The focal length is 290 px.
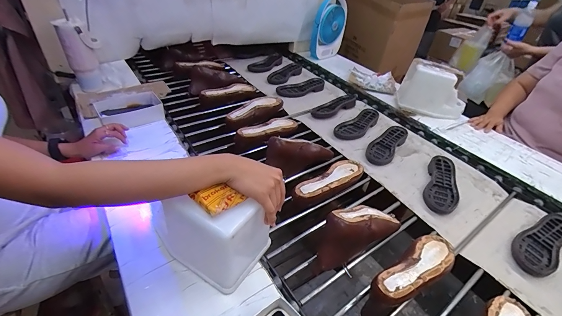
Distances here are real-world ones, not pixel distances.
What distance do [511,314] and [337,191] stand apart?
16.27 inches

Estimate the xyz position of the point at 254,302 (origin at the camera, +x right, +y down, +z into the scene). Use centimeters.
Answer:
(-4.7, 25.7, 51.0)

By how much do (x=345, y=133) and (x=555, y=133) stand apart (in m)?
0.78

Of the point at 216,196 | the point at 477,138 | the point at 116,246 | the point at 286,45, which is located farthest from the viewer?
the point at 286,45

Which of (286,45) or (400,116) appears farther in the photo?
(286,45)

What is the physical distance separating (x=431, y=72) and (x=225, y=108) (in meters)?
0.79

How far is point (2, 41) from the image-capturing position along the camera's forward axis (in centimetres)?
103.3

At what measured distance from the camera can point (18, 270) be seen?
0.56 meters

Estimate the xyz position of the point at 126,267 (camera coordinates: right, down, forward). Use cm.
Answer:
(-29.0, 20.5, 53.7)

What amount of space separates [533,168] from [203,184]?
41.90 inches

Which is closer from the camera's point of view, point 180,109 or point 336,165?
point 336,165

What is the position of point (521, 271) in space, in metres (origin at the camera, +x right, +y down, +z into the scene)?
(0.558, 0.263, 0.663)

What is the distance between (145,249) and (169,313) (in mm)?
142

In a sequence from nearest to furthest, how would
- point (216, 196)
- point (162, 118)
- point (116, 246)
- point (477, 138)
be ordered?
point (216, 196)
point (116, 246)
point (162, 118)
point (477, 138)

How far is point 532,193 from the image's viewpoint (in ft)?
2.83

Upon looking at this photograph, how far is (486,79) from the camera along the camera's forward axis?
150.3 centimetres

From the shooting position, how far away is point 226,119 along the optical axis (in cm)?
102.0

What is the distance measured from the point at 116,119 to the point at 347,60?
133.9 centimetres

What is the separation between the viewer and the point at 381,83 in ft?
4.38

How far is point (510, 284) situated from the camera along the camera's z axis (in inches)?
24.74

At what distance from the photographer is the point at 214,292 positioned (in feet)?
1.67

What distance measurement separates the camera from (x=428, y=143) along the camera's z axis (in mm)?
1054

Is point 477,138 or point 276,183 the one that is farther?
point 477,138
